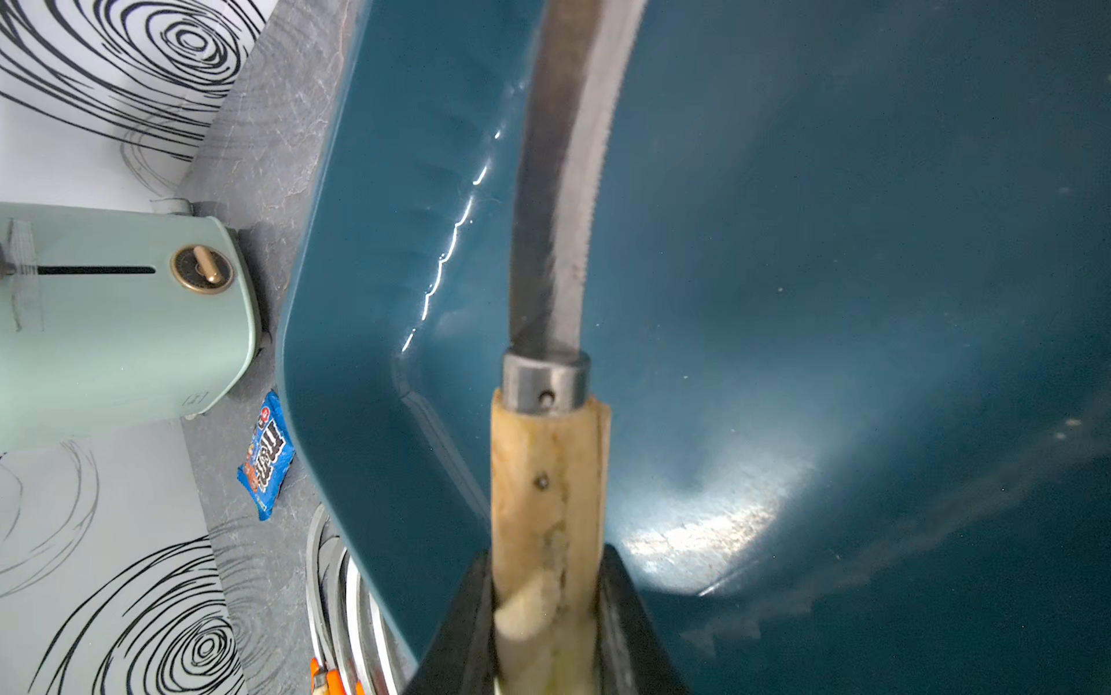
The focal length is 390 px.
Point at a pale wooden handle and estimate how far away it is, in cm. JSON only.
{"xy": [550, 452], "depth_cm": 6.5}
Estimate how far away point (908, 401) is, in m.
0.118
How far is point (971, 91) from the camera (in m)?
0.102
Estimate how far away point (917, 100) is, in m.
0.107
